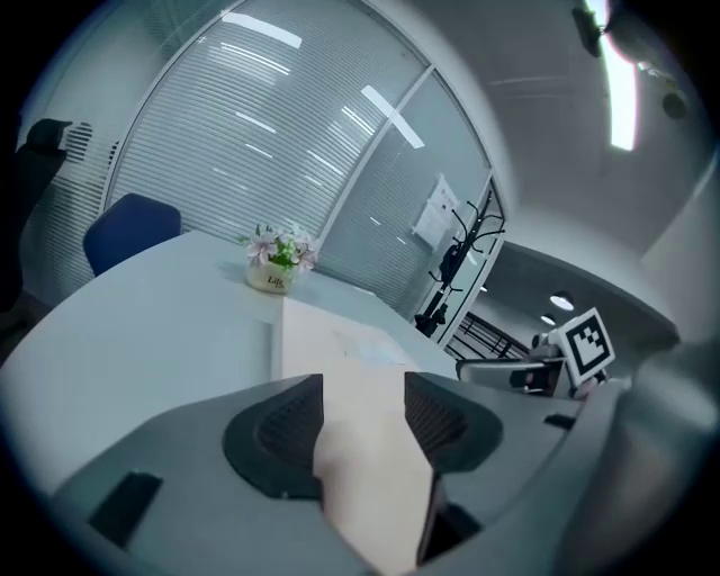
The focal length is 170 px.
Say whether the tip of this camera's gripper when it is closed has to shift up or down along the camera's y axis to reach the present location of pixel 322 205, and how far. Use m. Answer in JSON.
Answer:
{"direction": "up", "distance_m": 0.454}

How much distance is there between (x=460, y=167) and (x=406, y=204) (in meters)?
0.633

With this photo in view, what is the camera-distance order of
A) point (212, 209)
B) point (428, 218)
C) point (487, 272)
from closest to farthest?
point (212, 209) → point (428, 218) → point (487, 272)

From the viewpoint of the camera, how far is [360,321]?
0.538 m

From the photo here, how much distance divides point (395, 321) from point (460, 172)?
48.84 inches

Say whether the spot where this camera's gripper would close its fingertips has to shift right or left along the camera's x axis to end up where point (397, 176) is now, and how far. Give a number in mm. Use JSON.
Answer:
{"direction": "right", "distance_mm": 200}

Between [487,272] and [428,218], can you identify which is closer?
[428,218]

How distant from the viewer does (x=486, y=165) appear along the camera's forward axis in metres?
1.137

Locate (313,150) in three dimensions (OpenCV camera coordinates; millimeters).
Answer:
(-214, -621, 619)

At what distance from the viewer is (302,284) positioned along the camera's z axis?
0.593m

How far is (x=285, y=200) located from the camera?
2.194 ft

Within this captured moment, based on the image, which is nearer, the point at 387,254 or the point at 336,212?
the point at 336,212

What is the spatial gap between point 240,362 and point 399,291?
116.1cm

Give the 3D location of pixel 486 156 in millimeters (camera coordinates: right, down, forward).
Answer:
(1132, -1192, 1085)

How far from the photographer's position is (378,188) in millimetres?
839

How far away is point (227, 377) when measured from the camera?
15.2 centimetres

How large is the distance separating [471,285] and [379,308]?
5.727 feet

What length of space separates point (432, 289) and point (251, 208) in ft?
4.537

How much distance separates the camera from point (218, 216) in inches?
21.87

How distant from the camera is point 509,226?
1.763 m

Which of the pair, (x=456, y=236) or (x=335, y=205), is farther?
(x=456, y=236)

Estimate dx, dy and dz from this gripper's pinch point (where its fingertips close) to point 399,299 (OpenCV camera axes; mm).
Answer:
(293, 35, 1181)

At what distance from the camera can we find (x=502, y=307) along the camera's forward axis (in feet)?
13.682

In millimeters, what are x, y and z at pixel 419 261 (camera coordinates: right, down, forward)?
(431, -201, 1214)

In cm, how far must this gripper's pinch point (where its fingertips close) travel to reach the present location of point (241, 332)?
23.0

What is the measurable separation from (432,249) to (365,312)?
0.881 m

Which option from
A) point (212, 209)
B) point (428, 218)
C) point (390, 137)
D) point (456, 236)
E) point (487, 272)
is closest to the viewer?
point (212, 209)
